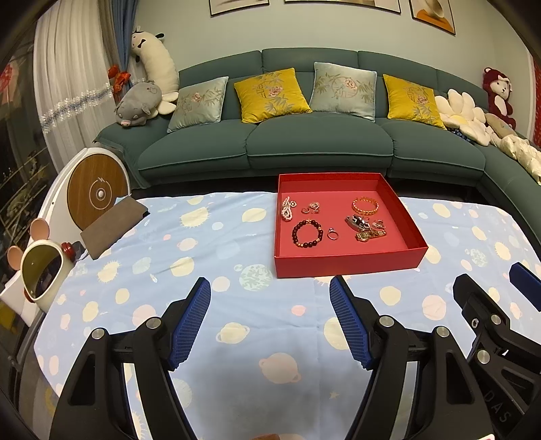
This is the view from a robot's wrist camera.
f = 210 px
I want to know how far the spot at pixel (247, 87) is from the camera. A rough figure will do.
Around 113 cm.
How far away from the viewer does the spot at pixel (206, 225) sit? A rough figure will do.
Maybe 43 cm.
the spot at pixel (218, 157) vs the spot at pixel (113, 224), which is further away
It would be the spot at pixel (218, 157).
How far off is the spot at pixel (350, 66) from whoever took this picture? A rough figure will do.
Approximately 110 cm.
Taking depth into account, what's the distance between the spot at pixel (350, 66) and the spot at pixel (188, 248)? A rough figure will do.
They're about 157 cm apart.
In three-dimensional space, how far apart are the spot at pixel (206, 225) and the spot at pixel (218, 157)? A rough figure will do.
65 cm or so.
